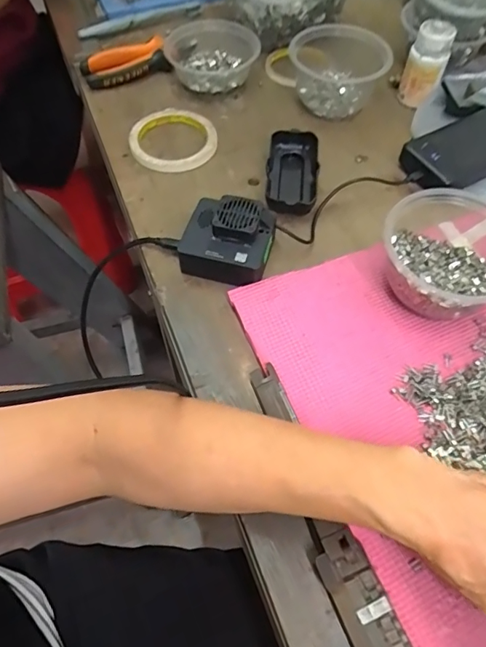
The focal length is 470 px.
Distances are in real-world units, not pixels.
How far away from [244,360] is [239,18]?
0.502 m

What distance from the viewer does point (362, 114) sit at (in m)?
0.560

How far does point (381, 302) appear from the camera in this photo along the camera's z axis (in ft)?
1.376

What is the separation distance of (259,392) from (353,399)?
2.95 inches

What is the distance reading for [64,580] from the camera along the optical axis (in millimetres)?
461

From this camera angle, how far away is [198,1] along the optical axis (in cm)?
68.0

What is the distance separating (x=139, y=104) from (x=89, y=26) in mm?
169

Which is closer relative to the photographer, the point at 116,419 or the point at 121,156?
the point at 116,419

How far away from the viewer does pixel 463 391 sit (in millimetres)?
367

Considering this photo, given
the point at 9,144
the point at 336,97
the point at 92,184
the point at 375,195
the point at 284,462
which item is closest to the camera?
the point at 284,462

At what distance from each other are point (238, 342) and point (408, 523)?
200mm

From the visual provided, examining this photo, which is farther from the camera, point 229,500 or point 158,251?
point 158,251

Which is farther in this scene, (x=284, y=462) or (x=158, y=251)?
(x=158, y=251)

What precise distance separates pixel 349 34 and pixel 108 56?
11.37 inches

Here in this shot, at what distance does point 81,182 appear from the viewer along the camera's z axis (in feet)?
3.587

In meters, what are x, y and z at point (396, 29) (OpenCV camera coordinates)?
(0.232, -0.445, 0.716)

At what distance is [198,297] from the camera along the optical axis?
0.434 m

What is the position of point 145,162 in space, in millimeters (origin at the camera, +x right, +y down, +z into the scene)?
(-106, -175, 514)

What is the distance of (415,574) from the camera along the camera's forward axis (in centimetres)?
30.9

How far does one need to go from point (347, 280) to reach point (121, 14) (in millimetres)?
509

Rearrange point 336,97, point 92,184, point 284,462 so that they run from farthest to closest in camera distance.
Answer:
point 92,184
point 336,97
point 284,462

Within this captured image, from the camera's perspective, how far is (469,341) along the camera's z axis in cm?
40.0

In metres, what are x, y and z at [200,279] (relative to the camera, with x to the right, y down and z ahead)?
(-0.040, -0.041, 0.442)
